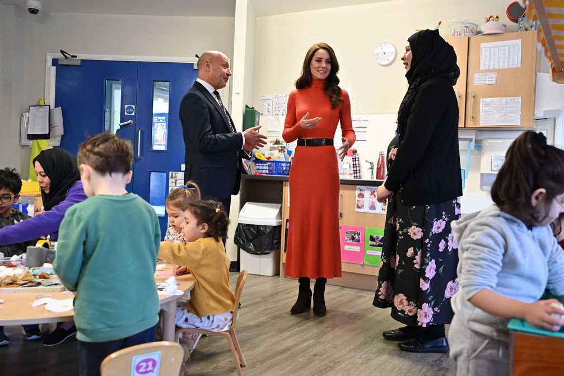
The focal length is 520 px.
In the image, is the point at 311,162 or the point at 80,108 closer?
the point at 311,162

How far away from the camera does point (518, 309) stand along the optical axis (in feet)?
3.41

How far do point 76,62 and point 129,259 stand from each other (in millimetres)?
4769

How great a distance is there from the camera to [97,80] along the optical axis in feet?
18.4

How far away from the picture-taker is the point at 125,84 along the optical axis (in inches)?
220

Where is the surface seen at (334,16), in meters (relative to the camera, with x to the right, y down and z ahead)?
(0.51, -1.67, 5.02)

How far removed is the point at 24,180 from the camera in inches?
197

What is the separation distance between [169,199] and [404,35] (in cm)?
317

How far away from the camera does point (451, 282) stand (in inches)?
101

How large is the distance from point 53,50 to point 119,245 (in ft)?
16.2

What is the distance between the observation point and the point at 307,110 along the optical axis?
3.27 m

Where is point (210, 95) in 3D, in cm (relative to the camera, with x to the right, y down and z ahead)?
(-41, -53, 299)

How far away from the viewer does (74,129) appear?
566cm

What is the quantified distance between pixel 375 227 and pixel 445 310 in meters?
1.66

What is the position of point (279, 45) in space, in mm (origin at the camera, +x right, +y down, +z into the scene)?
(-22, -1453, 5241)

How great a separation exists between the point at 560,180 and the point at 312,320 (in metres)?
2.24

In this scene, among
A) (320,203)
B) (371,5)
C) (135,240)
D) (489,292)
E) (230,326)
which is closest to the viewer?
(489,292)

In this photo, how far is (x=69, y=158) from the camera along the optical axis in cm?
263

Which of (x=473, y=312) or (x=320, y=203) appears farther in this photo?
(x=320, y=203)

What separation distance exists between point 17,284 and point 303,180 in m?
1.85

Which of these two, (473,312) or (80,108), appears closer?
(473,312)

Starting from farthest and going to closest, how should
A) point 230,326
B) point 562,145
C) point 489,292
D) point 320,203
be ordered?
point 562,145, point 320,203, point 230,326, point 489,292

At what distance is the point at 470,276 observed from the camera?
1.16m
